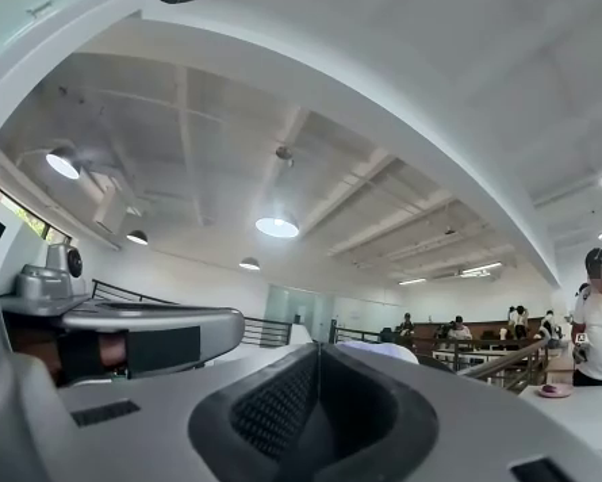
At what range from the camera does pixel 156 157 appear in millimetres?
3410

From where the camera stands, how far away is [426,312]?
5.67 m

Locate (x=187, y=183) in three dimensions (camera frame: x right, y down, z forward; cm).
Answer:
(-248.9, -124.7, 413.7)

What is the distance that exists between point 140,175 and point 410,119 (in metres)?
5.24

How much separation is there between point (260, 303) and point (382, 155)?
5058mm

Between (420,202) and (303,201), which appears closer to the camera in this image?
(420,202)

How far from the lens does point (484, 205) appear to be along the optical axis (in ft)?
3.98

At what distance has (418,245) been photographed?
5069 mm

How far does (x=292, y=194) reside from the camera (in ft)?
14.13

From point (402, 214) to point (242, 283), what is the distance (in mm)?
4665

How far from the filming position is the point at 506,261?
3913mm

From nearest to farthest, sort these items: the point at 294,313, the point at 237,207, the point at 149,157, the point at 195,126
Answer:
the point at 195,126 → the point at 149,157 → the point at 237,207 → the point at 294,313

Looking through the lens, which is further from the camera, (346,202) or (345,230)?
(345,230)

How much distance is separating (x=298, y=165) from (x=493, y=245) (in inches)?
211.80

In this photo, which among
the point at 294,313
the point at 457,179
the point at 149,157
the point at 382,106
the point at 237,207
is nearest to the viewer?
the point at 382,106

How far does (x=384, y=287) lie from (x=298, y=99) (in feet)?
22.85

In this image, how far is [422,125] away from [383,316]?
6747 mm

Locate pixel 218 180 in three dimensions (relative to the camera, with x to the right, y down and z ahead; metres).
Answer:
(-1.716, -1.239, 4.039)

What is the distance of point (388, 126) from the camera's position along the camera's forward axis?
2.908 ft

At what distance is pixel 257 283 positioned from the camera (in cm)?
597.3

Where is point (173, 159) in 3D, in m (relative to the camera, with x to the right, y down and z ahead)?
(-2.418, -1.533, 3.442)

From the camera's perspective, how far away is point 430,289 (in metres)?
5.77

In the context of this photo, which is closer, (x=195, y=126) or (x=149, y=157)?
(x=195, y=126)
